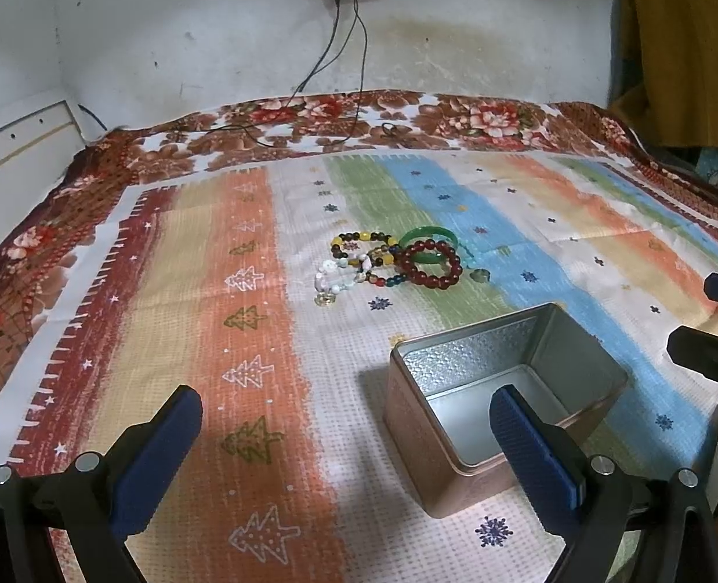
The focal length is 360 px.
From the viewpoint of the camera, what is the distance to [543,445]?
0.076 m

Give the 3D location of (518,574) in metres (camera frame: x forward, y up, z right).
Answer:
(0.144, -0.167, 0.097)

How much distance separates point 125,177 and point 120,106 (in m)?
0.474

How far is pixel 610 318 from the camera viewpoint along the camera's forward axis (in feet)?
1.080

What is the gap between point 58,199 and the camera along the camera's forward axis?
22.63 inches

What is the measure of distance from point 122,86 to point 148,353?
107.1cm

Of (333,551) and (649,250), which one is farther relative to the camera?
(649,250)

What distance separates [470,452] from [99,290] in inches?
17.40

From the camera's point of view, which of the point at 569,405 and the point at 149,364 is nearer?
the point at 569,405

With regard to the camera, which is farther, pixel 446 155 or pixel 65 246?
pixel 446 155

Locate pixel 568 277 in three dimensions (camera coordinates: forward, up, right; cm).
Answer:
(39.3, 1.8, 26.4)

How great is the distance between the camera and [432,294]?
1.204ft

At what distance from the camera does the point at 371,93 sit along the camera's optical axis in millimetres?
1000

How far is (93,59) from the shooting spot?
2.389 ft

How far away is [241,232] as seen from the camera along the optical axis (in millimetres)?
466

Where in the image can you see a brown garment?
(687, 36)

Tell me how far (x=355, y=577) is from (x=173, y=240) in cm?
46.5

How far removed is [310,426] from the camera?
9.25 inches
